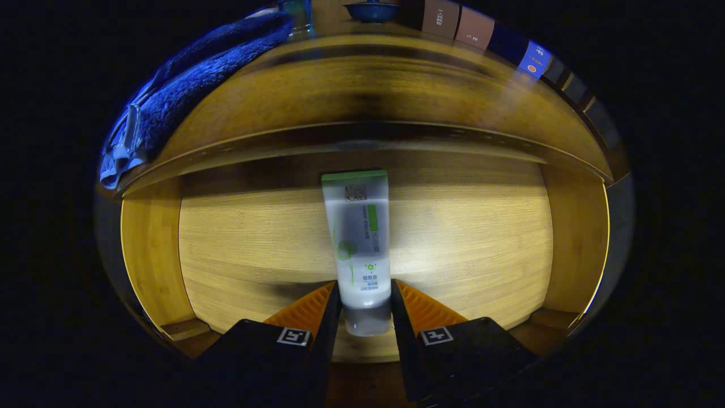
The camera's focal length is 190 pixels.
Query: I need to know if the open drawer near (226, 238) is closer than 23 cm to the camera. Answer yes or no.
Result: Yes
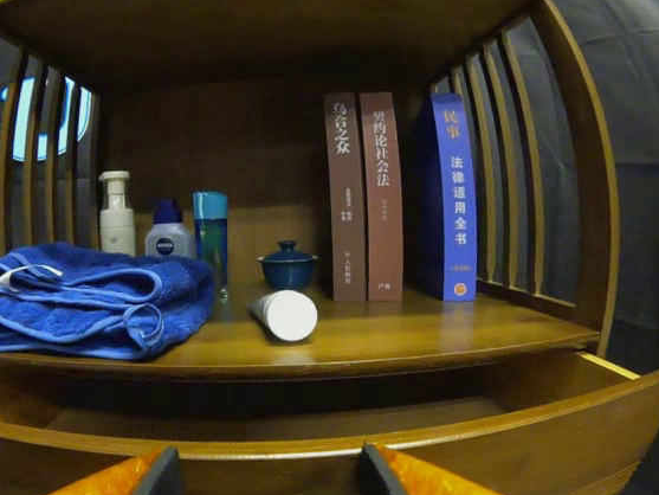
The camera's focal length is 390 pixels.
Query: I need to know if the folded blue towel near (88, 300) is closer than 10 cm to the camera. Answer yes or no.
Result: No
